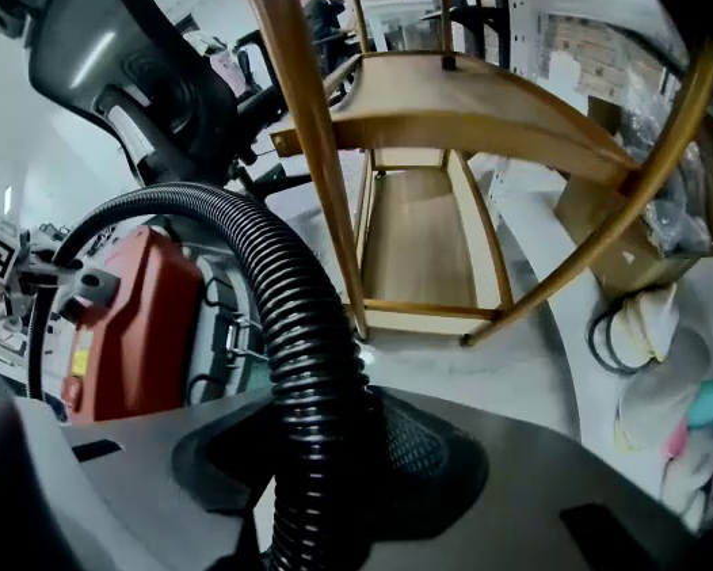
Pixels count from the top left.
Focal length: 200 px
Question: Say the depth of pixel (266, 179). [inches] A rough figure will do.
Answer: 29 in

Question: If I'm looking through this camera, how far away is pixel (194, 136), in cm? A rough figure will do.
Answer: 31 cm

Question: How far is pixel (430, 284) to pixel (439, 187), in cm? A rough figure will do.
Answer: 39 cm

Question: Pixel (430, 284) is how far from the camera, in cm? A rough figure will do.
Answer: 52 cm

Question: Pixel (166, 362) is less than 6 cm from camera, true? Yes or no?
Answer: no

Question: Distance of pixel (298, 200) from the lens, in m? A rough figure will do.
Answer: 0.86 m

